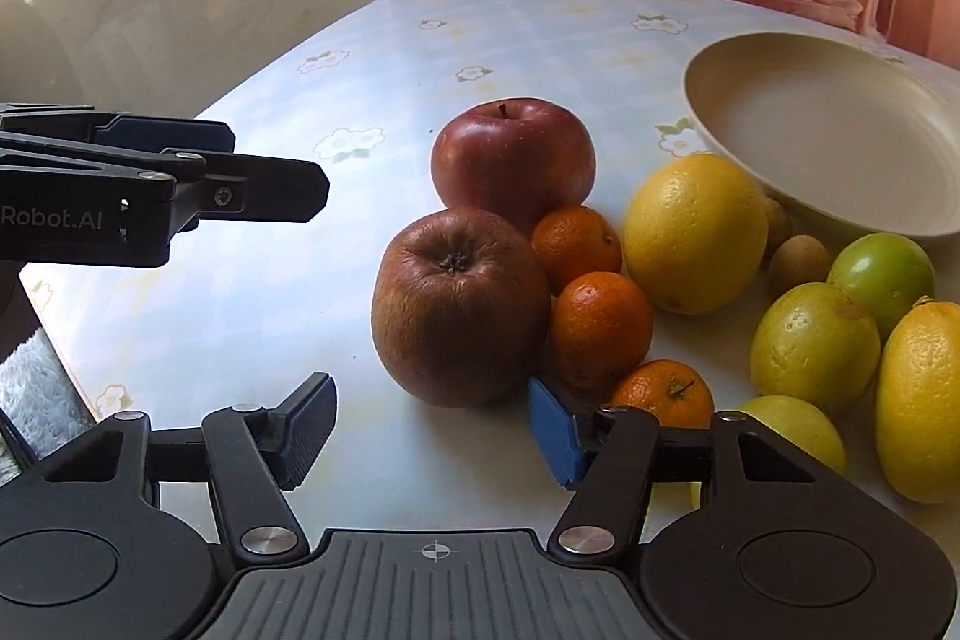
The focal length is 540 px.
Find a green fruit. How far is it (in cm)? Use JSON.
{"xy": [885, 270], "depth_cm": 13.6}
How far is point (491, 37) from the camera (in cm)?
40.3
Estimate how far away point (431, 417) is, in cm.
19.1
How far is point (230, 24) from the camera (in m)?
0.94
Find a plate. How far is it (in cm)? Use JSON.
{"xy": [828, 124], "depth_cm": 24.6}
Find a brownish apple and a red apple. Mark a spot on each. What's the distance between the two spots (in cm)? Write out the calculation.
Brownish apple: at (460, 313), depth ≈ 15.5 cm
Red apple: at (520, 156), depth ≈ 20.0 cm
Gap in the image plane ≈ 5.9 cm
Depth gap = 20.0 - 15.5 = 4.5 cm
Total distance = √(gap in the image plane² + depth gap²) = √(5.9² + 4.5²) = 7.4 cm
